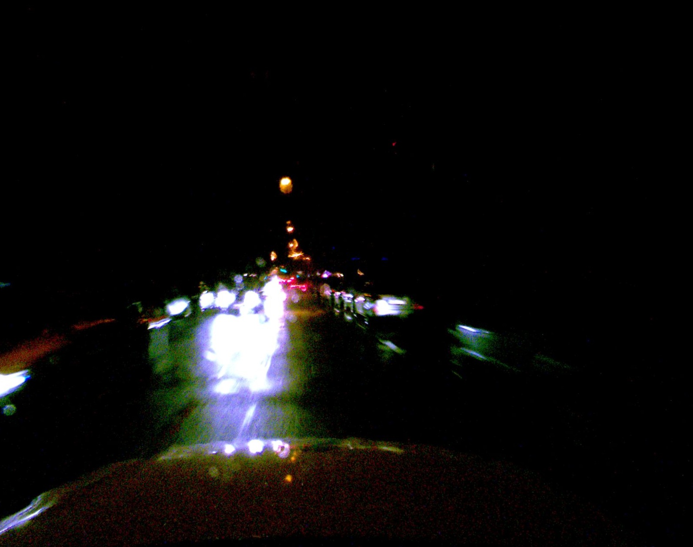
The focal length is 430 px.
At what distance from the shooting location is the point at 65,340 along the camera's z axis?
4071 millimetres

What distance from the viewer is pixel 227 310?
2033cm

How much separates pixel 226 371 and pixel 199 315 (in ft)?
39.8

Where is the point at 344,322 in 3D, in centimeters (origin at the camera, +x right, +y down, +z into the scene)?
(-19, 177, 1536)

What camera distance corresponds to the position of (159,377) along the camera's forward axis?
20.9ft

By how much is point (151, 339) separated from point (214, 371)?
124cm

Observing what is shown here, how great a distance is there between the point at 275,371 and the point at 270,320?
9553 millimetres

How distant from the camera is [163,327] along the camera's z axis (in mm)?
6787

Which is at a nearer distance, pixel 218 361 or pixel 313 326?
pixel 218 361

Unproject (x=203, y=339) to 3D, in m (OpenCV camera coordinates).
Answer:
(-3.80, 1.71, 10.80)

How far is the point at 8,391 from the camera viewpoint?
3.22 metres

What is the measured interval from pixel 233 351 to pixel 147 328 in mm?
2998

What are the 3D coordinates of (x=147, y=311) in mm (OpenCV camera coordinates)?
(-3130, 592, 6311)

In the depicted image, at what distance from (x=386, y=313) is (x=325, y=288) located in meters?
16.5

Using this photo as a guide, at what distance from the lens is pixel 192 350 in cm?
887

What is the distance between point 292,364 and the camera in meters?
7.74

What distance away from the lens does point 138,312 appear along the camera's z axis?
5892 millimetres

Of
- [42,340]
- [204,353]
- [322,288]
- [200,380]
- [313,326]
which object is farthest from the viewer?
[322,288]

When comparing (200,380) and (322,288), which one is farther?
(322,288)

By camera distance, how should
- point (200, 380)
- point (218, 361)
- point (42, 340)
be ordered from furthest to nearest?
point (218, 361) → point (200, 380) → point (42, 340)

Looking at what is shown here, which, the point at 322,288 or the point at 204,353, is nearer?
the point at 204,353

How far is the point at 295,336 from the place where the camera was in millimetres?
11374

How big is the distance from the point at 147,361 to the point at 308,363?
277 cm
